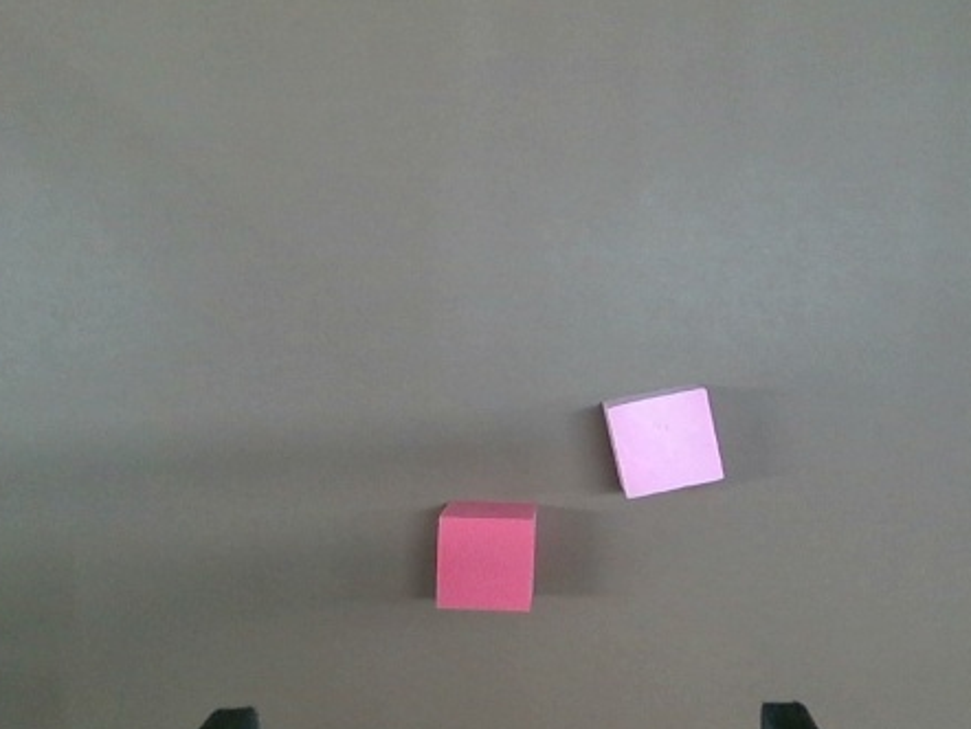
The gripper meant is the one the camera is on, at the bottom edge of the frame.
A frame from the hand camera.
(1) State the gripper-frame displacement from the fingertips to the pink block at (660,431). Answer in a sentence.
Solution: The end effector reaches the pink block at (660,431) with its fingertips after moving 70 mm to the right, 2 mm up and 368 mm forward.
